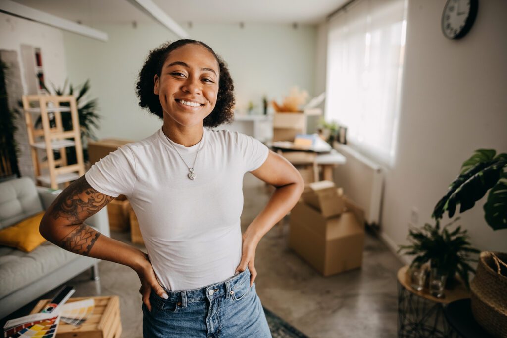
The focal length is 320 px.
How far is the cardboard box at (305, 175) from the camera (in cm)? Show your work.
Edges: (293, 165), (313, 165)
True size ~ 22.6 cm
Size in pixels = 313 - 293 = 20 px
Distance = focal length * true size / size in pixels = 320 * 22.6 / 20 = 361.6 cm
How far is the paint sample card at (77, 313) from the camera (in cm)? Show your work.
Edges: (59, 312), (92, 312)
True size ~ 17.9 cm
Size in pixels = 92 - 59 = 33 px
Distance = focal length * true size / size in pixels = 320 * 17.9 / 33 = 173.6 cm
